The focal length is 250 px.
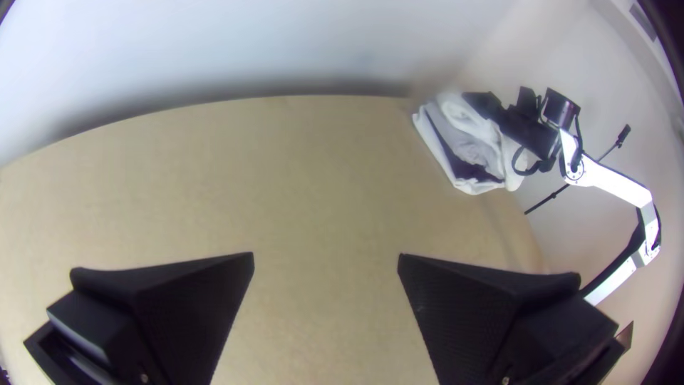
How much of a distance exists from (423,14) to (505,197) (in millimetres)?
576

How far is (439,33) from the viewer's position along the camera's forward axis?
0.620 m

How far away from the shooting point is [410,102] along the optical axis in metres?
0.575

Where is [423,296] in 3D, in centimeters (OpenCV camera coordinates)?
(3.8, 3.8, 8.3)

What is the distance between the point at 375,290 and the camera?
28.7 centimetres

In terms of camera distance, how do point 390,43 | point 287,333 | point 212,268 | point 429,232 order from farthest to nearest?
point 390,43, point 429,232, point 287,333, point 212,268

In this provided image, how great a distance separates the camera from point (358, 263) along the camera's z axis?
0.298m

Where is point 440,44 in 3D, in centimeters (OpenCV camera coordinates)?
(40.8, -53.9, 67.5)

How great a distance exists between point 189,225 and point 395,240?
0.270 m

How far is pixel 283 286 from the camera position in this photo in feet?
0.828

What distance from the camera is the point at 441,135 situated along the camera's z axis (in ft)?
1.536

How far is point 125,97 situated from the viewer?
15.25 inches

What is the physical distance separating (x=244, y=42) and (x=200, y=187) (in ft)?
1.221

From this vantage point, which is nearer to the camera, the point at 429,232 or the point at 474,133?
the point at 429,232

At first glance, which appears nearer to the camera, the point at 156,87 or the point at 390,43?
the point at 156,87

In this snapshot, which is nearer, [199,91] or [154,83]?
[154,83]

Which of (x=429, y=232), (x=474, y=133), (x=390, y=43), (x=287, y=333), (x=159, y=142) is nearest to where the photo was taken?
(x=287, y=333)

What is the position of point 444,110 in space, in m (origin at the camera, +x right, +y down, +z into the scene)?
(0.263, -0.191, 0.470)

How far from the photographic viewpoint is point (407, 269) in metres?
0.097

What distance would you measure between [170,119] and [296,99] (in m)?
0.221

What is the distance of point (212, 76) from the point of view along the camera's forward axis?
19.05 inches

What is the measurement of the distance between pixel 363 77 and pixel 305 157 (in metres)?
0.508

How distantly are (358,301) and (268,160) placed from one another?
21.7cm
